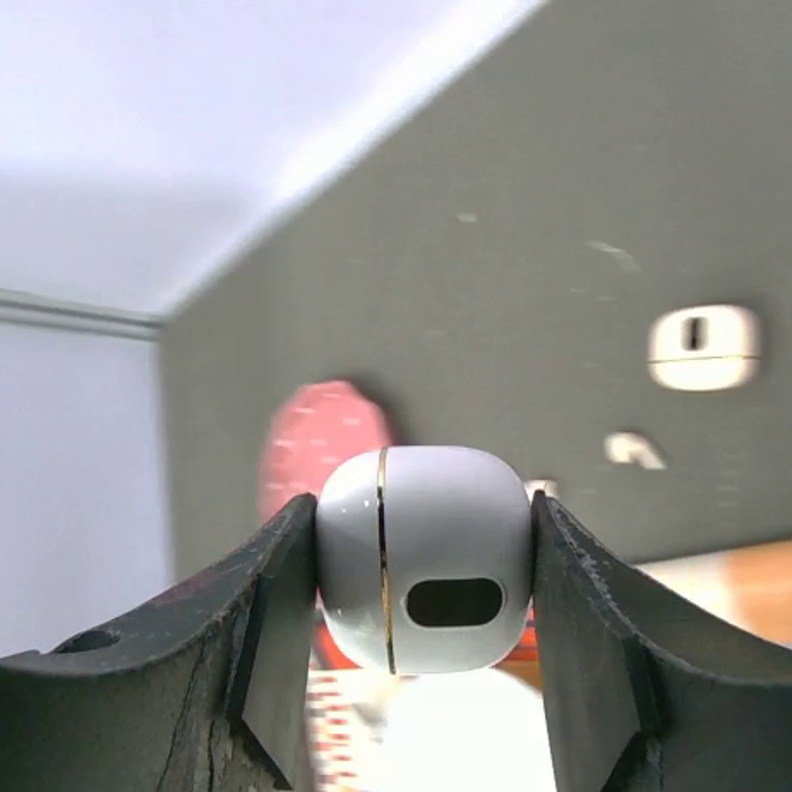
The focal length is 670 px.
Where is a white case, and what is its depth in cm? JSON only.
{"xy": [420, 558], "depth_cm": 12.7}
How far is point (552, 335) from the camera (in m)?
0.448
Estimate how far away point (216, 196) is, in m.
0.692
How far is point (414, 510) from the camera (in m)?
0.127
